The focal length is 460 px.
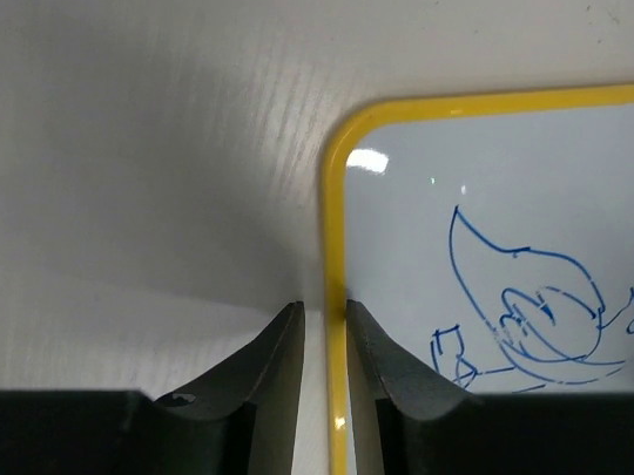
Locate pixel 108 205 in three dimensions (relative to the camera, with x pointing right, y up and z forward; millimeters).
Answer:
(-54, 8, 121)

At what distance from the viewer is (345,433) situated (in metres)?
0.17

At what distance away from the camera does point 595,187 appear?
0.552ft

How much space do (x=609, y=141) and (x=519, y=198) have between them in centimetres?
4.0

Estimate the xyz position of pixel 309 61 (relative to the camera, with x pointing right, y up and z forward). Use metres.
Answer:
(-0.002, 0.047, 0.124)

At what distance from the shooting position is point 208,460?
4.4cm

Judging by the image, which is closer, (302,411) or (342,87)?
(342,87)

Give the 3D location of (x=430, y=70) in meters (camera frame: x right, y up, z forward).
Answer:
(0.033, 0.048, 0.135)

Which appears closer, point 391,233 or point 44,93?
point 44,93

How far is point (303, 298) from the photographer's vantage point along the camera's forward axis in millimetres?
147

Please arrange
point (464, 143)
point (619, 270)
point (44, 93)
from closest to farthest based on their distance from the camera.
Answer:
point (44, 93)
point (464, 143)
point (619, 270)

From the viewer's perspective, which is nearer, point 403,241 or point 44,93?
point 44,93

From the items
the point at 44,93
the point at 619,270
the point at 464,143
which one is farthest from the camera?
the point at 619,270

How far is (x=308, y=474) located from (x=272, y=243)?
100 mm

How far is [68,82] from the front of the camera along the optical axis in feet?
0.36

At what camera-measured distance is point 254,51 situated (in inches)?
4.69

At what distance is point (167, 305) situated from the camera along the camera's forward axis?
5.32 inches

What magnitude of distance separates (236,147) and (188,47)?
0.087ft

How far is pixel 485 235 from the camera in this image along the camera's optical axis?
160mm

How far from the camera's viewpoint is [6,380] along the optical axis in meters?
0.13

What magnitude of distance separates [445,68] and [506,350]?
11.5 centimetres

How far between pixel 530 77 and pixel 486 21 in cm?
2.4

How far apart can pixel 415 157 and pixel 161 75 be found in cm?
7.5
